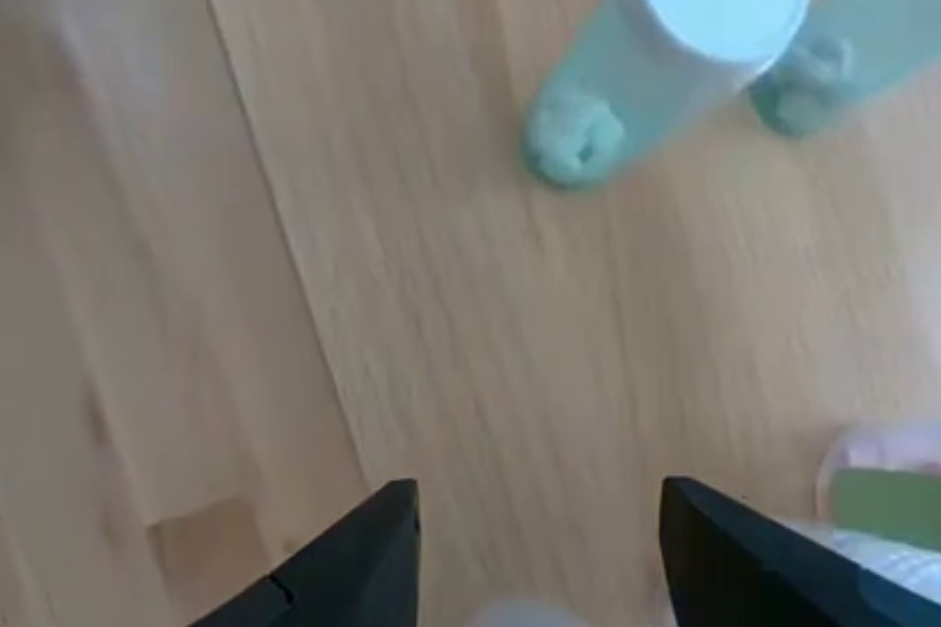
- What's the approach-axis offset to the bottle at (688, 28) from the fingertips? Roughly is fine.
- 1cm
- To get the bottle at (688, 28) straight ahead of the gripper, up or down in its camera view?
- up
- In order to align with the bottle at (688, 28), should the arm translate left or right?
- right
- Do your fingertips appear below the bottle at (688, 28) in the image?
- yes
